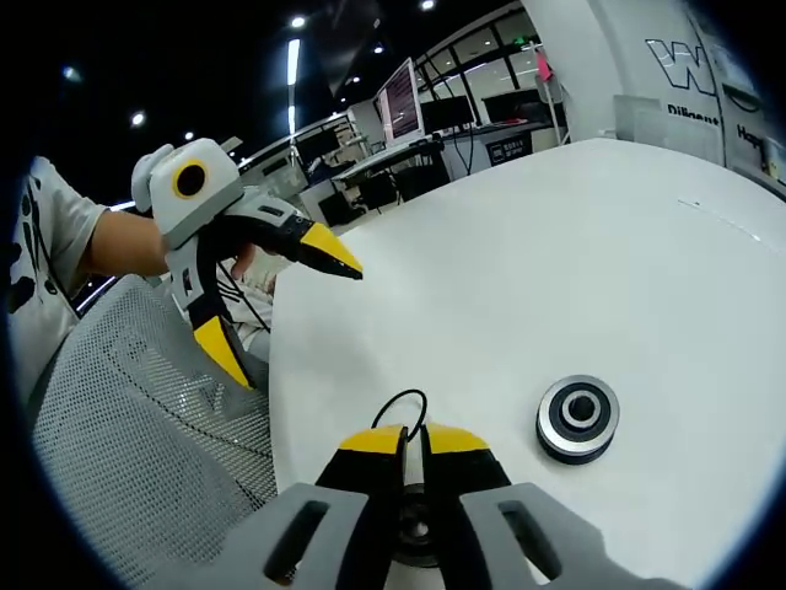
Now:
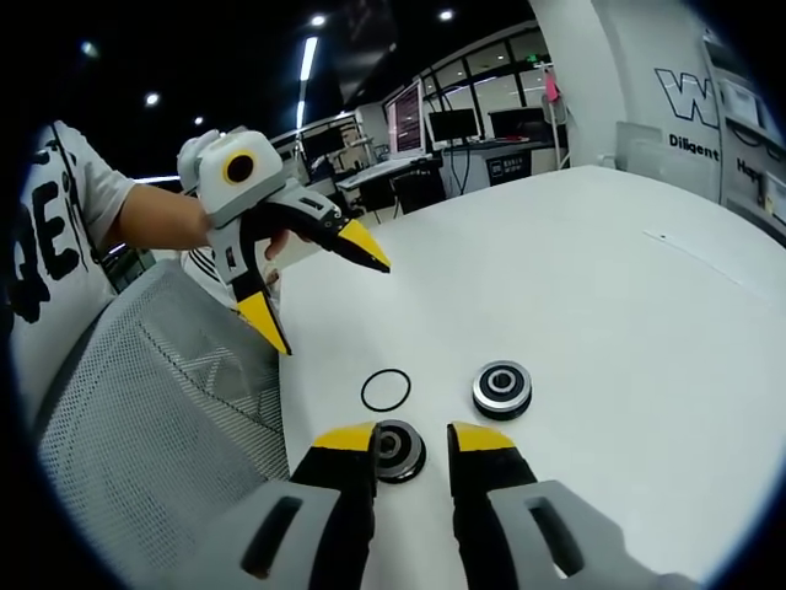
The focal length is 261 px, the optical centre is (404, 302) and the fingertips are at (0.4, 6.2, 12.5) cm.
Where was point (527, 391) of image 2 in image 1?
[613, 422]
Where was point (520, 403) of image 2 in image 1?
[602, 443]
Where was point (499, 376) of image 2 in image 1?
[577, 401]
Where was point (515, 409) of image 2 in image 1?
[595, 451]
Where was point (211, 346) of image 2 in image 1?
[190, 372]
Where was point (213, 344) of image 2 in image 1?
[192, 371]
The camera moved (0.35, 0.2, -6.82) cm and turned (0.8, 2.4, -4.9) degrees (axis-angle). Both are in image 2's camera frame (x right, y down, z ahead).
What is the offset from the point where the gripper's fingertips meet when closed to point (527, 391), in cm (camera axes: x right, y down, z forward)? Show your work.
In image 1: (613, 422)
Lens distortion: too large to triangulate
Estimated depth ≈ 15.2 cm
Right of the camera ≈ 8.2 cm
Down from the camera ≈ 5.9 cm
Offset = (right, down, depth) - fingertips = (8.2, 5.9, 15.2) - (0.4, 6.2, 12.5) = (7.8, -0.3, 2.7) cm
Would closing now pinch that exact spot? no
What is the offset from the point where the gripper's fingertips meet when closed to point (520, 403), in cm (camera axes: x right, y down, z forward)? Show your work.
In image 1: (602, 443)
Lens distortion: too large to triangulate
Estimated depth ≈ 14.8 cm
Right of the camera ≈ 7.5 cm
Down from the camera ≈ 6.6 cm
Offset = (right, down, depth) - fingertips = (7.5, 6.6, 14.8) - (0.4, 6.2, 12.5) = (7.1, 0.4, 2.3) cm
Would closing now pinch that exact spot? no
